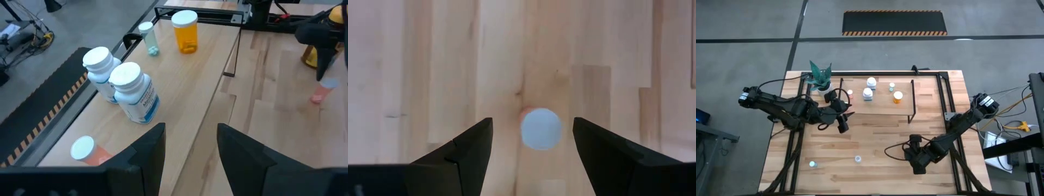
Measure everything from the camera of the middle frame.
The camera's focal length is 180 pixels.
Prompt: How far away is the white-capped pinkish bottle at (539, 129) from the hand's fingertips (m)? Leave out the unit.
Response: 0.003

